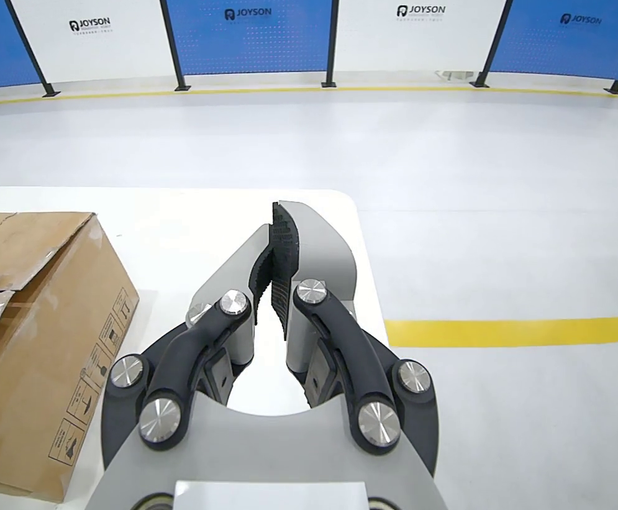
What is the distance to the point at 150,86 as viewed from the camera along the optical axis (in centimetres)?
256.6

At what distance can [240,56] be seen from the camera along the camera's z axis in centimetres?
235.5

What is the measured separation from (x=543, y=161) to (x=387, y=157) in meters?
1.002

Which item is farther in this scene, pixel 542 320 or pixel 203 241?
pixel 542 320

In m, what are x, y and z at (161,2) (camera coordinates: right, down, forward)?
(-1.176, -1.992, 1.990)

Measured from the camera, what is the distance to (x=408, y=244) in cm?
136.7

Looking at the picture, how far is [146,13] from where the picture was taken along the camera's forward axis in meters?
2.038

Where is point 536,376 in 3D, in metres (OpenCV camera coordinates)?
(0.727, 0.392, 1.010)

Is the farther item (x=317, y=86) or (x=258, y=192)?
(x=317, y=86)

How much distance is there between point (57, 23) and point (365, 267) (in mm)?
3298

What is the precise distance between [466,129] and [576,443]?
1.946 metres

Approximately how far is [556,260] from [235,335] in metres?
1.662

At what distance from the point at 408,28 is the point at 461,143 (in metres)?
1.170

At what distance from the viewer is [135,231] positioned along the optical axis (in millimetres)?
517

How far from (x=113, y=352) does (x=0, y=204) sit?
1.682 ft

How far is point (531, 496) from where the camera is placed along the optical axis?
797 mm

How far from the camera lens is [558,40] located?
234.7 centimetres

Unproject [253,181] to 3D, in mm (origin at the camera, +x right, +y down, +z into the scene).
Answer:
(-331, -403, 1626)

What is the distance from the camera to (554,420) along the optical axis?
0.921 m

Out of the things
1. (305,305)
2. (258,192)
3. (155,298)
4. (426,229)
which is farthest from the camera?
(426,229)

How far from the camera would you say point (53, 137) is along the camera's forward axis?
75.83 inches

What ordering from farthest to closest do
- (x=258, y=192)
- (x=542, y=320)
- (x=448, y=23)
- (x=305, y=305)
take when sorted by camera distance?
(x=448, y=23)
(x=542, y=320)
(x=258, y=192)
(x=305, y=305)

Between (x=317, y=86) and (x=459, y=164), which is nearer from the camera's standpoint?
(x=459, y=164)
